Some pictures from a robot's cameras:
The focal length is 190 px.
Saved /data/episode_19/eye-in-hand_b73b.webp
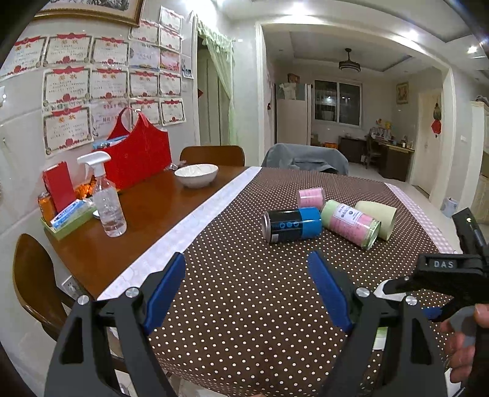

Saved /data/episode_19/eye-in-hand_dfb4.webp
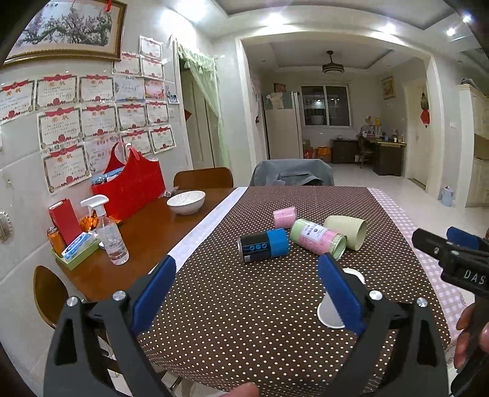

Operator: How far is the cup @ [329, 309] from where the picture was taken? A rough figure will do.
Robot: around 25 cm
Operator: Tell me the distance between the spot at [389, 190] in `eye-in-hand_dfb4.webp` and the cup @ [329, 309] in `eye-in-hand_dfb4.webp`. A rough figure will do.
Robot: around 314 cm
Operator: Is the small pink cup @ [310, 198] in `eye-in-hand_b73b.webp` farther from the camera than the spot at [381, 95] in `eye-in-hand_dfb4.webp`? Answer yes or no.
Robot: no
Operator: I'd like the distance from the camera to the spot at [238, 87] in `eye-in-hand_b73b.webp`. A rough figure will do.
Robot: around 212 cm
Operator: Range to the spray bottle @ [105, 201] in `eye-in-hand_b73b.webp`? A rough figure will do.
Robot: around 36 cm
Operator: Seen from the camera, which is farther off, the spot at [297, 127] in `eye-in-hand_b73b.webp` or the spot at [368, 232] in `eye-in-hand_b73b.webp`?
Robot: the spot at [297, 127] in `eye-in-hand_b73b.webp`
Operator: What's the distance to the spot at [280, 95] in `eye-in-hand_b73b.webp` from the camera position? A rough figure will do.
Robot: around 335 cm
